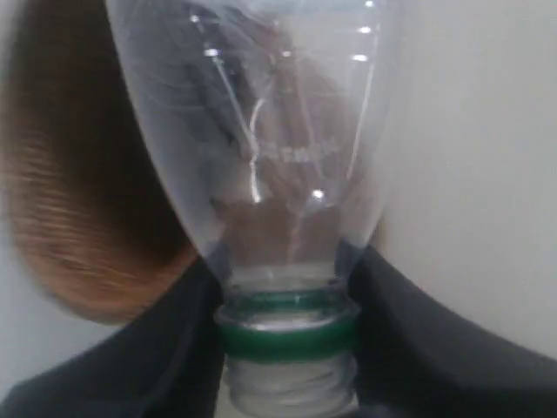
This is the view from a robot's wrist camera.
Q1. What distance is the spot at pixel (451, 18) from the camera at? A rough figure will do.
A1. 425 mm

Q2. How far does the spot at pixel (451, 18) sit from the spot at pixel (421, 26)? A rough figure will do.
A2. 28 mm

Q3. Give the depth of the spot at pixel (398, 252) relative to the camera. A rough figure will do.
A3. 389 mm

Q4. between the spot at pixel (518, 197) and the spot at pixel (383, 178) which is further from camera
A4. The spot at pixel (383, 178)

Q5. How far away from the viewer does the spot at pixel (390, 235) sit? A rough figure will do.
A5. 397 mm

Q6. What's the depth to the spot at pixel (421, 26)? A rough figure will do.
A6. 440 mm

Q7. Could you tell me how far apart the spot at pixel (398, 252) and the spot at pixel (518, 197) really are? A rough figure will do.
A7. 106 mm

